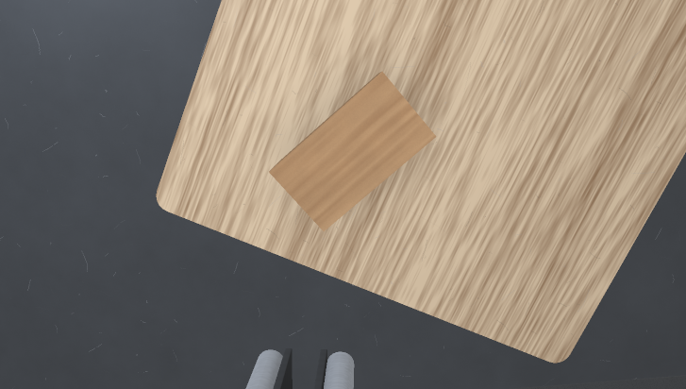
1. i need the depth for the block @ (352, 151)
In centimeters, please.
It's 33.1 centimetres away.
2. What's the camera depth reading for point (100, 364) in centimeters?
Somewhere near 42.3 centimetres.
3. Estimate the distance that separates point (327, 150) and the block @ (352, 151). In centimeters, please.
It comes to 1.6 centimetres.
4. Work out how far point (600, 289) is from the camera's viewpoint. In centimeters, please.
39.7 centimetres or so.
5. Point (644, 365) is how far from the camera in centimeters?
That's 41.1 centimetres.
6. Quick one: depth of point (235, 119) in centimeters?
About 37.5 centimetres.
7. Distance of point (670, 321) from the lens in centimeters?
Close to 40.2 centimetres.
